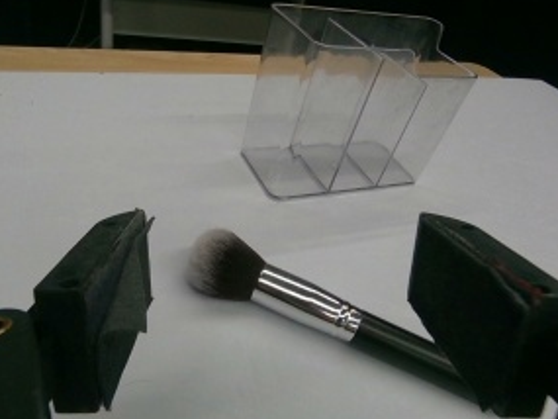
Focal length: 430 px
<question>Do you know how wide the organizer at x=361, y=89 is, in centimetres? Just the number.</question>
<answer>13.3</answer>
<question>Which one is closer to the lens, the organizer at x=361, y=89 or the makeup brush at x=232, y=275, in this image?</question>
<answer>makeup brush</answer>
